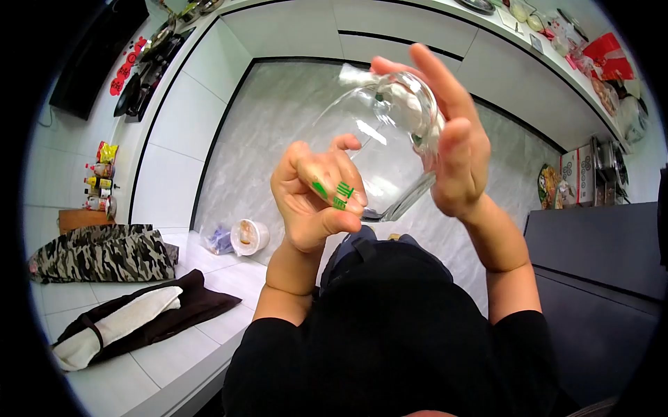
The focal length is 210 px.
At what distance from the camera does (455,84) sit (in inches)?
3.89

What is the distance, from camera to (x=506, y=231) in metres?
0.209

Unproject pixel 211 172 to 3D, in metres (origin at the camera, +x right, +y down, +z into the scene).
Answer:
(-1.150, -0.370, 1.480)

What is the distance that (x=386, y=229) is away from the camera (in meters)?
1.330

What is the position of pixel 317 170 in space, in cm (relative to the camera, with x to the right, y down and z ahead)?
(-2.2, -3.2, 14.3)

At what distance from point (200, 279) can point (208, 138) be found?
1202 mm

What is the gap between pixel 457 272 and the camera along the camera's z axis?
129.8cm

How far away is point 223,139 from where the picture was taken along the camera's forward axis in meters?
1.504

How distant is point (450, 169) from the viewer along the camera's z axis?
0.123 meters

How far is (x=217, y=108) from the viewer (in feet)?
4.247

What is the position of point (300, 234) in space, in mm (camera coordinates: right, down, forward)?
(-39, 14, 167)

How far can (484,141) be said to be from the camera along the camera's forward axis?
116mm

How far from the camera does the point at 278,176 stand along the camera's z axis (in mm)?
161
